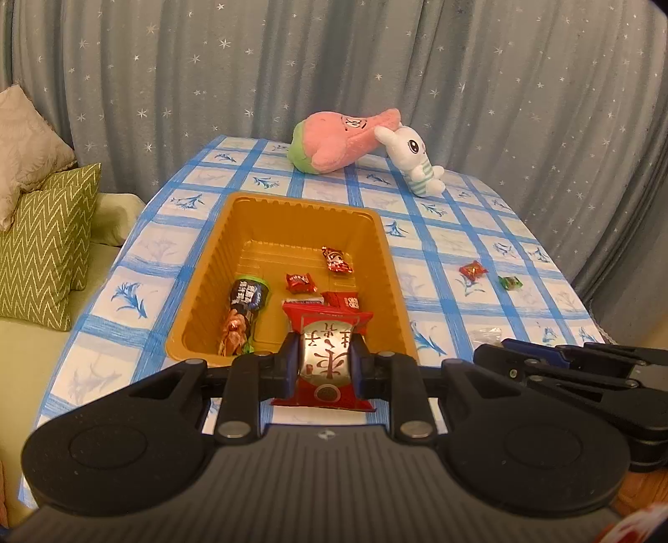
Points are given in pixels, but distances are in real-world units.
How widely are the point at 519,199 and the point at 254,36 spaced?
99.3cm

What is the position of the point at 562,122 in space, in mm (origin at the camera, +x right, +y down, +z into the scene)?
(841, -502, 776)

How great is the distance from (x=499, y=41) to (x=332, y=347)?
99.9 centimetres

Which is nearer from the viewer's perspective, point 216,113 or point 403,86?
point 403,86

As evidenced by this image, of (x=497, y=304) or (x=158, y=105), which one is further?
(x=158, y=105)

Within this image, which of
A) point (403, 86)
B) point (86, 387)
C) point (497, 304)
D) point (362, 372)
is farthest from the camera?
point (403, 86)

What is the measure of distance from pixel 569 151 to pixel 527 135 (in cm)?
27.6

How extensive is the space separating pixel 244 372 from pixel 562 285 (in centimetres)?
65.4

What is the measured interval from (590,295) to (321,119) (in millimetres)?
1549

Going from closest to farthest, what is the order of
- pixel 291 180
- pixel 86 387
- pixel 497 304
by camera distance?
1. pixel 86 387
2. pixel 497 304
3. pixel 291 180

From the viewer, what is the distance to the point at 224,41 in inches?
25.28

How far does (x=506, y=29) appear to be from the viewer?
0.604 meters

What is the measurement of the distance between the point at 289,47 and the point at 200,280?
0.697 metres

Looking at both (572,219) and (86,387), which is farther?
(572,219)

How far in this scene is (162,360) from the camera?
0.910 ft

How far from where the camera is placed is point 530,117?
0.754m

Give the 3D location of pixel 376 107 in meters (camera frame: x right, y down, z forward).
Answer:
(0.134, -0.412, 0.742)

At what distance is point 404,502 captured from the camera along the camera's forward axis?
0.131 feet

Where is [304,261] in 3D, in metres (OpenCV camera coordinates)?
(-0.029, -0.004, 0.437)

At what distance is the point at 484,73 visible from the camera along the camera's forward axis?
712mm

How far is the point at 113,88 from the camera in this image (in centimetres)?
70.7

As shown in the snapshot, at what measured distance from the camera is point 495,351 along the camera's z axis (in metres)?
0.183

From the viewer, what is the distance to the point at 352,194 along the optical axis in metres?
0.614
